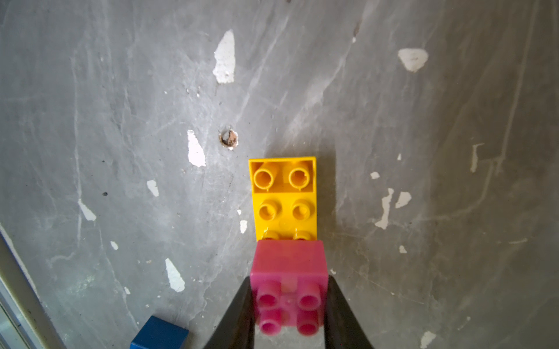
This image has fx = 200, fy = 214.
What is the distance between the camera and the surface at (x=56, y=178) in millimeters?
The surface at (x=56, y=178) sits about 129 millimetres away.
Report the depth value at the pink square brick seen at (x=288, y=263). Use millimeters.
Approximately 84 millimetres.
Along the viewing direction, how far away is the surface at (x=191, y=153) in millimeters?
116 millimetres.
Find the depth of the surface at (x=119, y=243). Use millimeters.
139 millimetres.
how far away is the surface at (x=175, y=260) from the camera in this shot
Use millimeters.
138 millimetres, roughly.
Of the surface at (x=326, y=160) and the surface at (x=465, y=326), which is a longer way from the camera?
It's the surface at (x=465, y=326).
